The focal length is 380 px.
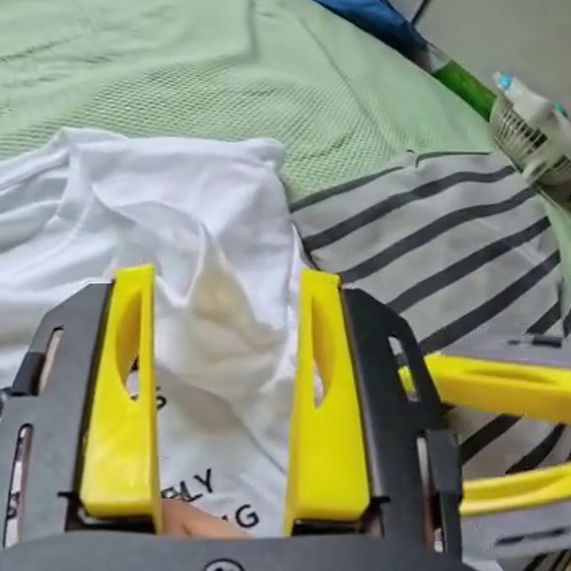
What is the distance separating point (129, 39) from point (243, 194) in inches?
19.37

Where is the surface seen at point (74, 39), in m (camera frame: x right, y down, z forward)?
(-0.352, -0.435, 0.507)

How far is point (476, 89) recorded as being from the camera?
1176 millimetres

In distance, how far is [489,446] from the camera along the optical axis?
0.938ft

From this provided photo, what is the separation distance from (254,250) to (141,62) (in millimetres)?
403

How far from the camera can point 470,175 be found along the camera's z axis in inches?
17.30

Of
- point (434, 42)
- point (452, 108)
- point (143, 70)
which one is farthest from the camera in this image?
point (434, 42)

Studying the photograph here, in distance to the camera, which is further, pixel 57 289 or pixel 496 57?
pixel 496 57

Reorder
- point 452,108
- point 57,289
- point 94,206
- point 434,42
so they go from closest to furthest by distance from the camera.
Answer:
point 57,289
point 94,206
point 452,108
point 434,42

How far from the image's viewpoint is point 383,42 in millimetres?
1175

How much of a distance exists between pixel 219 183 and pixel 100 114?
0.634ft

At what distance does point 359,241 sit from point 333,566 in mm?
341

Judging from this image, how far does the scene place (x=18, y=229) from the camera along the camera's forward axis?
0.886ft

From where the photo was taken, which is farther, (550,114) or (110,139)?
(550,114)

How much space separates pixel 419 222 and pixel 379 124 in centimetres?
39.8

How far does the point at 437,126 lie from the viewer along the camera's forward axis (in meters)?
0.793

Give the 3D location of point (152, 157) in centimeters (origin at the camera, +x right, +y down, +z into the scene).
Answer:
(-12.7, -12.6, 34.0)

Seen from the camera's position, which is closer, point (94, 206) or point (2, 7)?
point (94, 206)

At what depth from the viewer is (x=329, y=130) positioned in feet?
1.818

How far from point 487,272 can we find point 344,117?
1.235 ft

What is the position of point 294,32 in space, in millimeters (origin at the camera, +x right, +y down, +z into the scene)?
(41, -629, 828)

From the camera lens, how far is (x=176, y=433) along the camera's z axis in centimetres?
24.6

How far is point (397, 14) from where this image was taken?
1105 millimetres
